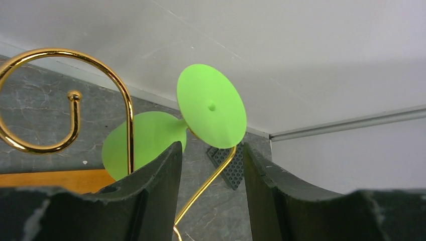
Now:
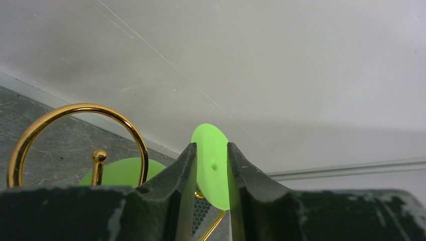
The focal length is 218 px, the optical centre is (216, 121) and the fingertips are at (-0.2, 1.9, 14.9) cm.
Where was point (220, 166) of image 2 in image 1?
[222, 109]
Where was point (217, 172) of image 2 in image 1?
[216, 112]
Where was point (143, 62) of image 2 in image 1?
[155, 23]
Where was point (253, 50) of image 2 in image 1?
out of view
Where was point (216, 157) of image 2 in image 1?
[214, 99]
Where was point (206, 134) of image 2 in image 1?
[197, 73]
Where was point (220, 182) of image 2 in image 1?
[222, 120]
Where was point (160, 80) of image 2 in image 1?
[176, 39]
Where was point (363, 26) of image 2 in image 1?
out of view
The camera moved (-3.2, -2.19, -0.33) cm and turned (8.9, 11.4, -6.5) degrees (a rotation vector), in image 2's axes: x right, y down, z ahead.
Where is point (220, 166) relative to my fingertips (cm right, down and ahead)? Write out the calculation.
Same point in image 1: (222, 109)
Lens distortion: small
With the camera's turn undone = (222, 109) rotated by (-8.9, -11.4, 6.5) degrees = (178, 141)
Shift in x = 178 - 220 = -42 px
Pixels from centre = 178 - 216 = -38 px
Depth = (focal length * move right - pixels from centre * move ahead) / shift = (218 * (-3.2) - (-38) * (-0.33)) / (-42) = (-697.6 - 12.54) / (-42) = -710.14 / (-42) = 16.9 cm
Right of the camera = (x - centre x) * depth / focal length = (220 - 216) * 16.9 / 218 = 0.3 cm
Down from the camera = (y - centre y) * depth / focal length = (166 - 121) * 16.9 / 218 = 3.5 cm
From the fingertips = (right, down, depth) - fingertips = (0.3, 3.5, 16.9) - (-0.2, 1.9, 14.9) = (0.5, 1.6, 2.0) cm
Is that point where the fingertips would close? no
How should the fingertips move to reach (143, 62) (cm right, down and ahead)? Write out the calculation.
Same point in image 1: (155, 23)
Lens distortion: small
With the camera's turn undone = (155, 23) rotated by (-8.9, -11.4, 6.5) degrees = (120, 47)
Shift in x = 120 - 143 = -23 px
Pixels from centre = 120 - 216 = -96 px
Depth = (focal length * move right - pixels from centre * move ahead) / shift = (218 * (-3.2) - (-96) * (-0.33)) / (-23) = (-697.6 - 31.68) / (-23) = -729.28 / (-23) = 31.7 cm
Right of the camera = (x - centre x) * depth / focal length = (143 - 216) * 31.7 / 218 = -10.6 cm
Down from the camera = (y - centre y) * depth / focal length = (62 - 121) * 31.7 / 218 = -8.6 cm
From the fingertips = (right, down, depth) - fingertips = (-10.6, -8.6, 31.7) - (-0.2, 1.9, 14.9) = (-10.4, -10.5, 16.8) cm
Is that point where the fingertips would close? no
